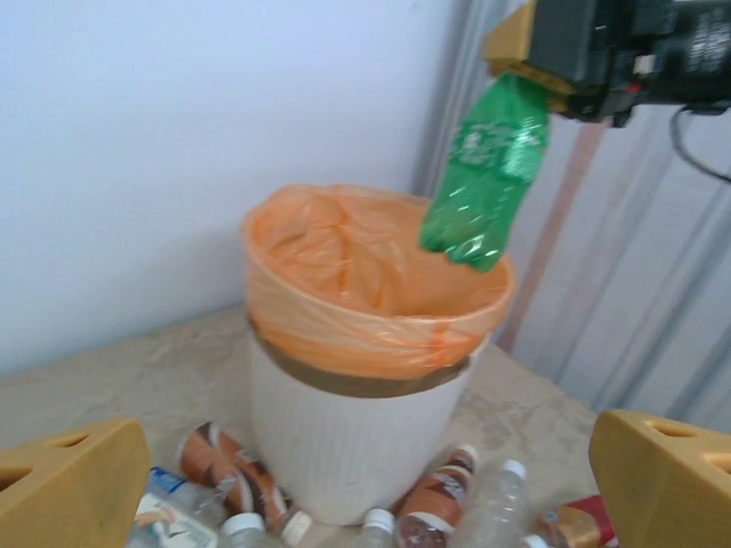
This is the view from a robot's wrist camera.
Leaving out the nearer of the white-capped bottle at <491, 522> and the green bottle at <500, 137> to the camera, is the white-capped bottle at <491, 522> the one left?
Yes
If the image is split into two equal columns numbered 0 and 1 from the left, which holds the green bottle at <500, 137>, column 0 or column 1?
Column 1
If a lamp at the camera lit two equally pale objects, which would get less light, the white-capped bottle at <491, 522> or the green bottle at <500, 137>?
The white-capped bottle
